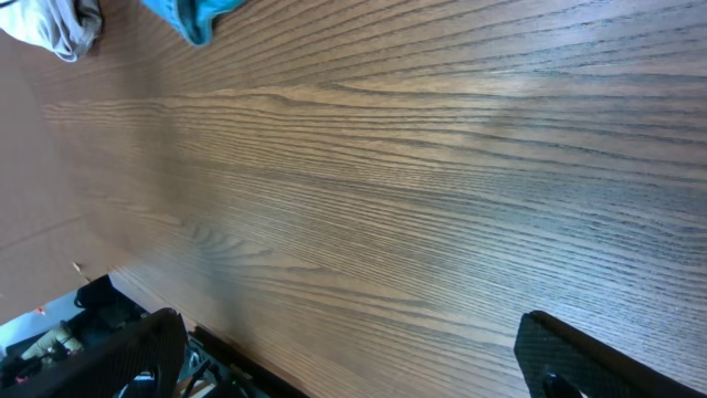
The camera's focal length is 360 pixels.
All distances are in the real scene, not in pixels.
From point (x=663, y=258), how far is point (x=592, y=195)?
43 millimeters
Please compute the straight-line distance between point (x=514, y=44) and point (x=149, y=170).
487 millimeters
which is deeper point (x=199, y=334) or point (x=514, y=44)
point (x=199, y=334)
